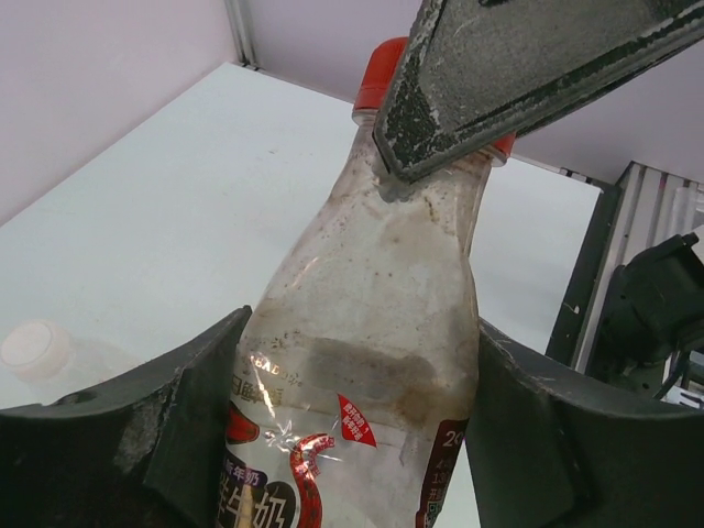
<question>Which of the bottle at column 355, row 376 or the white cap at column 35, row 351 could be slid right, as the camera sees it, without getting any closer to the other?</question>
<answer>The bottle.</answer>
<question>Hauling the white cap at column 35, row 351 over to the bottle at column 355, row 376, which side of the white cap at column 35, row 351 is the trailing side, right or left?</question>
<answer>Left.</answer>
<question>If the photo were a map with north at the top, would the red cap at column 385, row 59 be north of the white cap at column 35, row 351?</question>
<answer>Yes.</answer>
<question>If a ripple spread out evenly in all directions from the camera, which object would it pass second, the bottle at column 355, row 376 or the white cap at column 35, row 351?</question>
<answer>The white cap.</answer>
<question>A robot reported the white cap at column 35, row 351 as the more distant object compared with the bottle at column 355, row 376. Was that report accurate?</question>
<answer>Yes.</answer>
